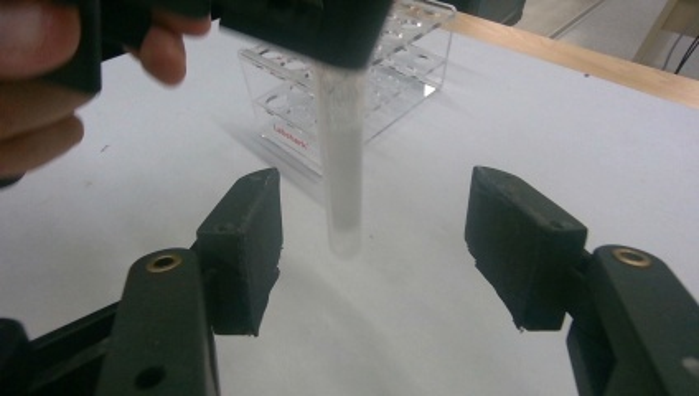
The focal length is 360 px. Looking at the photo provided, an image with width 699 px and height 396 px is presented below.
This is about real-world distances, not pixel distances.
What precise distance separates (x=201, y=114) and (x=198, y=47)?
13.9cm

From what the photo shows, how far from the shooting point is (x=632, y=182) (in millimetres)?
251

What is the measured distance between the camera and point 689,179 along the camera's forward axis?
0.822 feet

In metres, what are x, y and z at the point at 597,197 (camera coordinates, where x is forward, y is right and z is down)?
(0.243, 0.170, 0.000)

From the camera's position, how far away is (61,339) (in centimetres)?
6.3

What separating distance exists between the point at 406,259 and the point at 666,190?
191 mm

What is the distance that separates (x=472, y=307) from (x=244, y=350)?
0.122m

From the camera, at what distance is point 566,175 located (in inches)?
10.12

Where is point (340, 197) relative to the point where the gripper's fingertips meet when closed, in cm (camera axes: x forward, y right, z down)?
(2.8, -1.2, -0.7)

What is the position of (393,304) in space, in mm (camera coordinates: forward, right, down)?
(197, 24, 59)

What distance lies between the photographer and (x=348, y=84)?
0.113 m

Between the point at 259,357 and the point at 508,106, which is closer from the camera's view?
the point at 259,357

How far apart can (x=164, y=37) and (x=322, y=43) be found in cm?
7.4

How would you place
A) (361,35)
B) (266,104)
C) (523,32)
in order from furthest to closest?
1. (523,32)
2. (266,104)
3. (361,35)

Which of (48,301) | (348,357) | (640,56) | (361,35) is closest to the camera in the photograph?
(361,35)

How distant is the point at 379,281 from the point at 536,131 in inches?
7.46

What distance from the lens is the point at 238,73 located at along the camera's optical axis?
0.367 metres

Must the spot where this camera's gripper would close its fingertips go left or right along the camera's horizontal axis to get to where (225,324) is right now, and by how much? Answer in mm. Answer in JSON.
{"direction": "left", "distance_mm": 36}

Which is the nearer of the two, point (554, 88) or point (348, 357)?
point (348, 357)

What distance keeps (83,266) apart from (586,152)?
35.8 cm

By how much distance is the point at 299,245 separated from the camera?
22.5 centimetres

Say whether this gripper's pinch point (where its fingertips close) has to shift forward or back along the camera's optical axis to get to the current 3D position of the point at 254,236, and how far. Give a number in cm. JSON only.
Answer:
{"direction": "back", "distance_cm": 3.3}

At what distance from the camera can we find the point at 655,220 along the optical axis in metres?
0.228

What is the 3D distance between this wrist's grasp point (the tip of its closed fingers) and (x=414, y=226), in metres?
0.124

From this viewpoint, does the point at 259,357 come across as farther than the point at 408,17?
No

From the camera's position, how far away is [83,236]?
234mm

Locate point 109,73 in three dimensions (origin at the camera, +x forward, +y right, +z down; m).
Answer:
(0.375, -0.253, -0.131)
